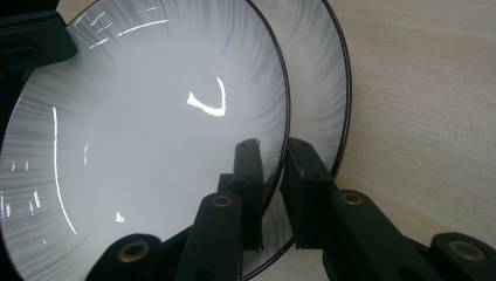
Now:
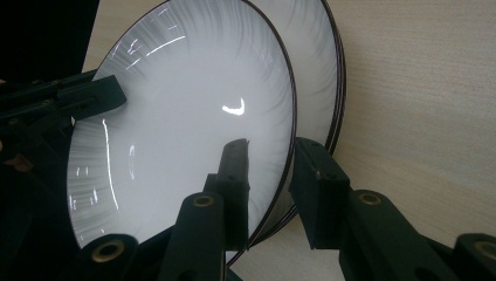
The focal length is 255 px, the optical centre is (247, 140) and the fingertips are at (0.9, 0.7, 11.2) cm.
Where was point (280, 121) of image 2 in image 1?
[266, 132]
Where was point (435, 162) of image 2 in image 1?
[431, 204]
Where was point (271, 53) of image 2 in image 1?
[265, 56]
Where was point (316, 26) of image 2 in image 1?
[321, 49]
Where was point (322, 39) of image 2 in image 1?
[328, 63]
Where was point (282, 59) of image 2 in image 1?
[277, 65]
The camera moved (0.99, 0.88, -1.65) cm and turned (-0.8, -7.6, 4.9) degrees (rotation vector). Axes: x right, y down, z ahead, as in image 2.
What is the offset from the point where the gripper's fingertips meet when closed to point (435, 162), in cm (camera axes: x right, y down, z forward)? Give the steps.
In image 1: (431, 204)
Lens distortion: small
Corrected for the turn = (431, 204) rotated by (0.8, 7.6, -4.9) degrees = (493, 188)
Shift in x = 493 − 435 = 58 px
Pixels from centre = 493 − 247 = 246 px
Depth = (focal length × move right − pixels from centre × move ahead) ÷ shift = (255 × 0.99 − 246 × (-1.65)) ÷ 58 = (252.45 − (-405.9)) ÷ 58 = 658.35 ÷ 58 = 11.4 cm
Right of the camera = (x − centre x) × depth ÷ focal length = (435 − 247) × 11.4 ÷ 255 = 8.4 cm
Down from the camera = (y − centre y) × depth ÷ focal length = (162 − 140) × 11.4 ÷ 255 = 1.0 cm
Offset = (right, down, depth) − fingertips = (8.4, 1.0, 11.4) − (0.9, 0.7, 11.2) = (7.5, 0.3, 0.2) cm
If I closed now, would that point be between the fingertips? no
